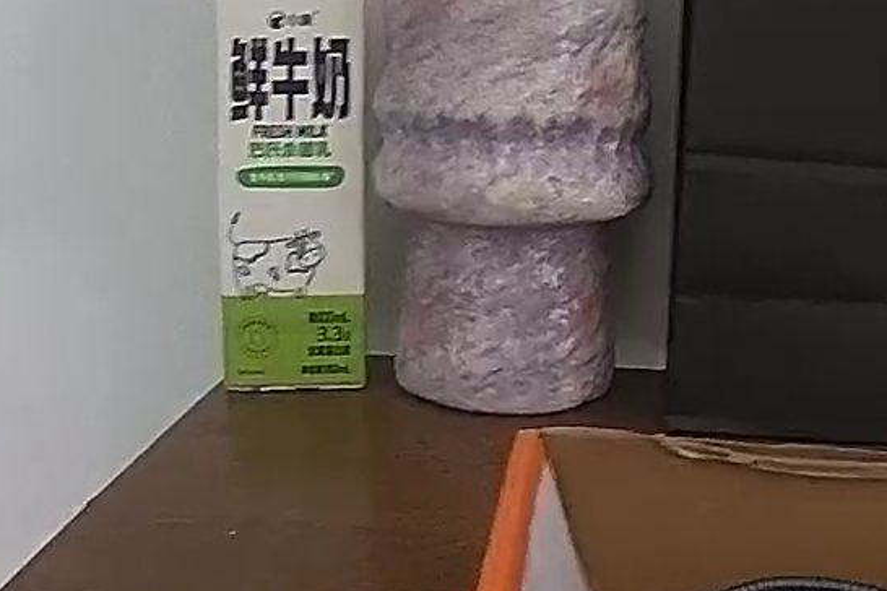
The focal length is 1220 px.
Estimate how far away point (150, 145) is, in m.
0.677
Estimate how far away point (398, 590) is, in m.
0.406
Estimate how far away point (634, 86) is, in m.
0.560
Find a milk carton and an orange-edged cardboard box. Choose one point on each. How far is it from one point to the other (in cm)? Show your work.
Milk carton: at (293, 189), depth ≈ 57.6 cm
Orange-edged cardboard box: at (608, 533), depth ≈ 35.8 cm
Gap across the image ≈ 19.2 cm
Depth gap = 57.6 - 35.8 = 21.8 cm
Total distance = √(gap across the image² + depth gap²) = √(19.2² + 21.8²) = 29.0 cm
